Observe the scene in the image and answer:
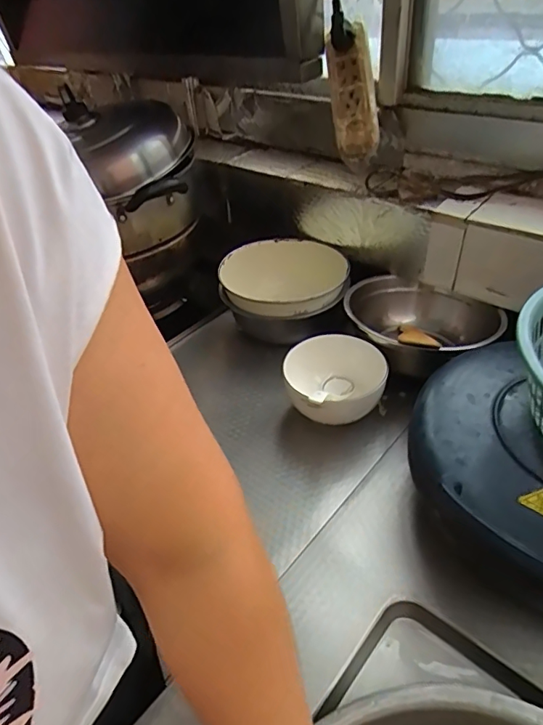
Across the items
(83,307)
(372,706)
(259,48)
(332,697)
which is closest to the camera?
(83,307)

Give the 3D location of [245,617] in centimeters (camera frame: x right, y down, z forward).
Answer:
(-1.4, 14.3, 27.1)

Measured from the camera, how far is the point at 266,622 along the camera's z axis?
10.82 inches

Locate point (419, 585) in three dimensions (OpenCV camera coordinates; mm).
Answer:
(141, 212, 463)

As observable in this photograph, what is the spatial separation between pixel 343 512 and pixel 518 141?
0.529m

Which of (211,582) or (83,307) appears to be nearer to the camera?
(83,307)

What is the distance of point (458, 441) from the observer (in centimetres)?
46.2

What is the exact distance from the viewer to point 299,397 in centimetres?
58.1

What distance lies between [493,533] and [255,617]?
18.7 cm

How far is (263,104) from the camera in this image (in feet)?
2.872

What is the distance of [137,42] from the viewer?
92.7 centimetres

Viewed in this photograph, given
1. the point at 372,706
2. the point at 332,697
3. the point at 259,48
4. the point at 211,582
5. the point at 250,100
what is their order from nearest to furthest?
the point at 211,582 → the point at 372,706 → the point at 332,697 → the point at 259,48 → the point at 250,100

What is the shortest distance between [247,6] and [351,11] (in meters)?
0.155

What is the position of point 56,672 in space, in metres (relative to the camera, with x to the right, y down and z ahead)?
(-0.107, 0.155, 0.242)

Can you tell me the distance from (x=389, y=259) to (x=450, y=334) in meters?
0.147

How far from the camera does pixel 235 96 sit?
0.911m

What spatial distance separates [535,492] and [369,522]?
0.567 ft

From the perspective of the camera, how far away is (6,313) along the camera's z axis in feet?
0.584

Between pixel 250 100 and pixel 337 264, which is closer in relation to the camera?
pixel 337 264

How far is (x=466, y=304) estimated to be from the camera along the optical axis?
0.705 meters

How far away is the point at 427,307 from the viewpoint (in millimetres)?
744

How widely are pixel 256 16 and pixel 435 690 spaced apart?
849 millimetres

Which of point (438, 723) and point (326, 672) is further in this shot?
point (326, 672)
